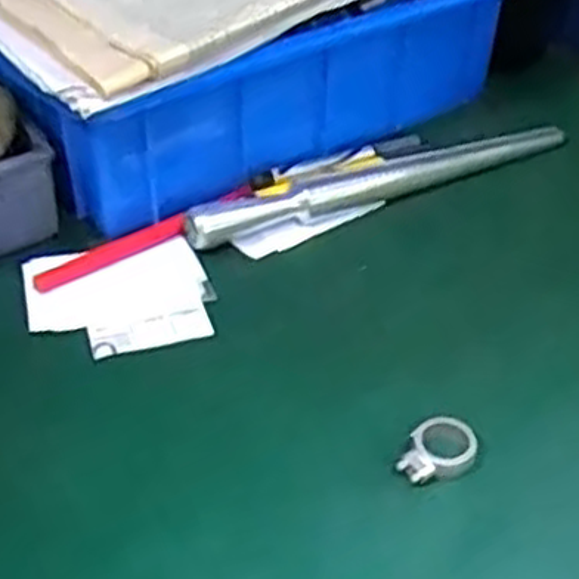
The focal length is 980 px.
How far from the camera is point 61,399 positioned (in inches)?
16.88

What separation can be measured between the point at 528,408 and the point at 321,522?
0.358 ft

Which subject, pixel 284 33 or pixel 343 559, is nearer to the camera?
pixel 343 559

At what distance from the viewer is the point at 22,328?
0.460 meters

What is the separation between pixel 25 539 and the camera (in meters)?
0.372

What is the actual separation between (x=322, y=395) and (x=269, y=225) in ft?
0.387

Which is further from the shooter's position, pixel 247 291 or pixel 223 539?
pixel 247 291

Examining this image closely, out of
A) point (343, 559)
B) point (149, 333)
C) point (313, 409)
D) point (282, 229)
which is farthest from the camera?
point (282, 229)

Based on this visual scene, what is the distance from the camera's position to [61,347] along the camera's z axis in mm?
450

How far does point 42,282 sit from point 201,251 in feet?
0.256

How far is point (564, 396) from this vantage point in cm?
43.0

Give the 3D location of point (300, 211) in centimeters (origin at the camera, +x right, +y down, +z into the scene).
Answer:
(0.6, -4.0, 50.9)

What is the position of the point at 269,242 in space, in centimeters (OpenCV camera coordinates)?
(-1.0, -2.4, 51.1)

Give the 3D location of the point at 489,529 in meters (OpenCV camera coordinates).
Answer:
(0.078, 0.094, 0.378)

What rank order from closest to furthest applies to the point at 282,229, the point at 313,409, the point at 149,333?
the point at 313,409 → the point at 149,333 → the point at 282,229

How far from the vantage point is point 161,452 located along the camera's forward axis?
1.323ft

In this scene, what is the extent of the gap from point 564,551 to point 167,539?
152mm

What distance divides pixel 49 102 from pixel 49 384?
0.126 m

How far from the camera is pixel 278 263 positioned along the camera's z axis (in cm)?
50.1

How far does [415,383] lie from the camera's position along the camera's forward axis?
42.9cm

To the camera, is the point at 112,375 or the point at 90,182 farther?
the point at 90,182

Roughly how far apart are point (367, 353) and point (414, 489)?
0.247ft

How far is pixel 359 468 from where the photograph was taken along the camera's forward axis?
0.394 metres
